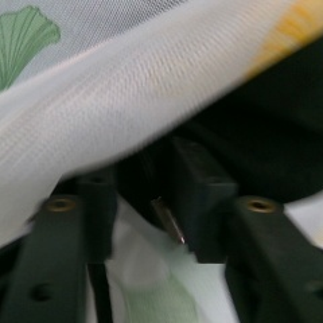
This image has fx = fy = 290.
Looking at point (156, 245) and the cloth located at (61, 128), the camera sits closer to the cloth located at (61, 128).
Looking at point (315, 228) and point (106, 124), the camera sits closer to point (106, 124).
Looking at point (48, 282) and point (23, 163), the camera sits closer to point (48, 282).
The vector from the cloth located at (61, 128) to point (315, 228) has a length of 130 millimeters.
